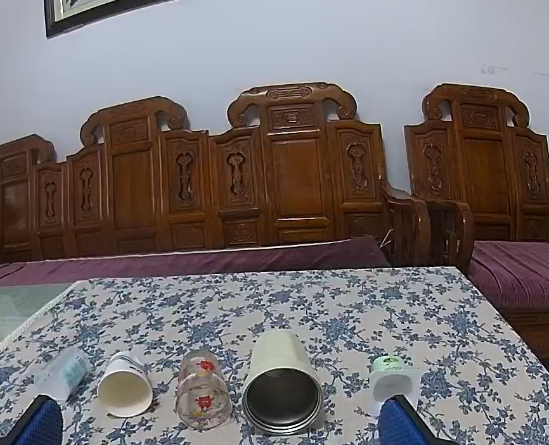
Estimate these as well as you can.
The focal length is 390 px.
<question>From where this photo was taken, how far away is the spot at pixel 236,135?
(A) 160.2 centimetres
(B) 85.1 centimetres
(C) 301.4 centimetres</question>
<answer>(A) 160.2 centimetres</answer>
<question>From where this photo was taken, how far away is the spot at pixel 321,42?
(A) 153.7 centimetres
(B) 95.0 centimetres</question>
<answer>(A) 153.7 centimetres</answer>
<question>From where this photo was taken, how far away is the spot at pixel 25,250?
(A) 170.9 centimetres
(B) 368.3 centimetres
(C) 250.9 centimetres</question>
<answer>(A) 170.9 centimetres</answer>
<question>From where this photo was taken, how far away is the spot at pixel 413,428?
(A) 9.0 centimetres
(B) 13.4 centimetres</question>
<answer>(A) 9.0 centimetres</answer>
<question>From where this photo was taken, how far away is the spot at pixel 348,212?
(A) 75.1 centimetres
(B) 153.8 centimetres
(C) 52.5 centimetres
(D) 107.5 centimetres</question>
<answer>(B) 153.8 centimetres</answer>
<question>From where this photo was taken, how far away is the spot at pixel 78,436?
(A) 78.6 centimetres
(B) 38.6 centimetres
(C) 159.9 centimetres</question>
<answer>(B) 38.6 centimetres</answer>
